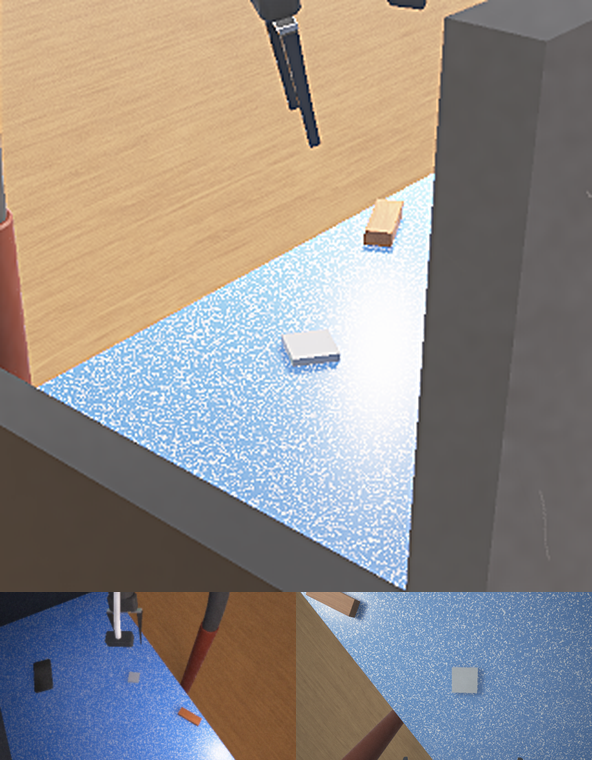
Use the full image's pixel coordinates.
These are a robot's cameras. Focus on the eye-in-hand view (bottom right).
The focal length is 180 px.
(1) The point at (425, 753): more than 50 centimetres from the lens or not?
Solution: Yes.
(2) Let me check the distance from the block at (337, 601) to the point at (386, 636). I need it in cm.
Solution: 9.9
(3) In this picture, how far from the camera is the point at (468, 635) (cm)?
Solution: 32.7
